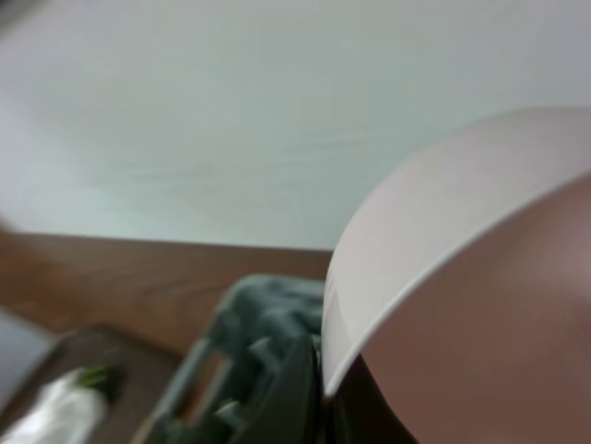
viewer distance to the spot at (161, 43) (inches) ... 14.2
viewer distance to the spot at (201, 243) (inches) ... 25.6
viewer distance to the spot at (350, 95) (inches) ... 12.3
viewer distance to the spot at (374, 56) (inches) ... 11.0
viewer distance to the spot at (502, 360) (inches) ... 5.3
